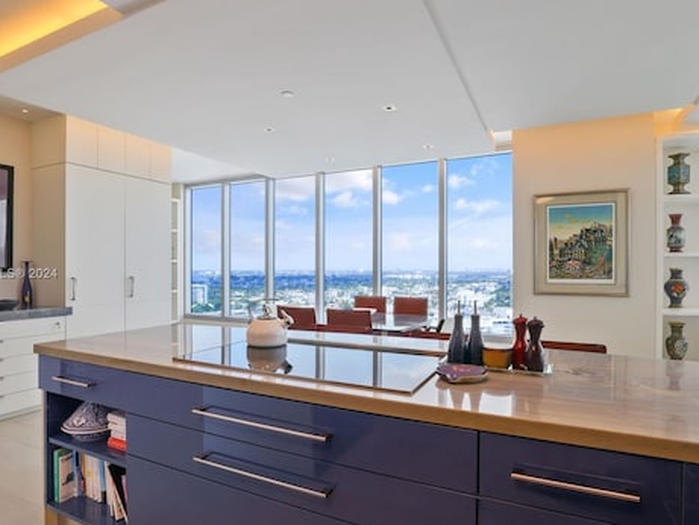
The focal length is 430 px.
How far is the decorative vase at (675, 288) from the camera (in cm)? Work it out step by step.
Edges: (677, 267), (674, 308)
Actual span: about 35.1 cm
Apparent span = sqrt((677 - 674)^2 + (308 - 267)^2) = 41 px
Distance = focal length * actual span / apparent span = 430 * 35.1 / 41 = 368.1 cm
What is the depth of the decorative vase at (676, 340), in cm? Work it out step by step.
Edges: (676, 321), (676, 360)
Actual span: about 32.8 cm
Apparent span = 360 - 321 = 39 px
Distance = focal length * actual span / apparent span = 430 * 32.8 / 39 = 361.6 cm
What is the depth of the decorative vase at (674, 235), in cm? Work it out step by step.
Edges: (675, 213), (675, 253)
Actual span: about 34.4 cm
Apparent span = 253 - 213 = 40 px
Distance = focal length * actual span / apparent span = 430 * 34.4 / 40 = 369.8 cm
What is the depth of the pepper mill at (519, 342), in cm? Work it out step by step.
Edges: (520, 314), (518, 369)
Actual span: about 18.9 cm
Apparent span = sqrt((520 - 518)^2 + (369 - 314)^2) = 55 px
Distance = focal length * actual span / apparent span = 430 * 18.9 / 55 = 147.8 cm
